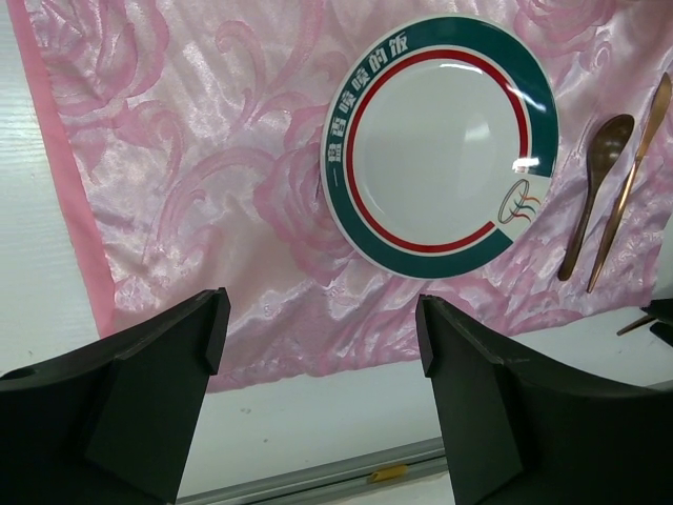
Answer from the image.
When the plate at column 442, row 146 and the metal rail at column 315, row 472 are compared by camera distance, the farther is the metal rail.
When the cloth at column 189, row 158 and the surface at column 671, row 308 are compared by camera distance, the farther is the surface at column 671, row 308.
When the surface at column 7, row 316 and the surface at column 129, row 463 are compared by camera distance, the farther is the surface at column 7, row 316.
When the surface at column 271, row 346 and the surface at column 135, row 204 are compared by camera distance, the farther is the surface at column 271, row 346.
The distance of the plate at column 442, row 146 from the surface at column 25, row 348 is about 352 millimeters.
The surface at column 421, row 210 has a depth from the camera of 342 millimeters.
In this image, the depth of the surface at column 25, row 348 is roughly 302 millimeters.
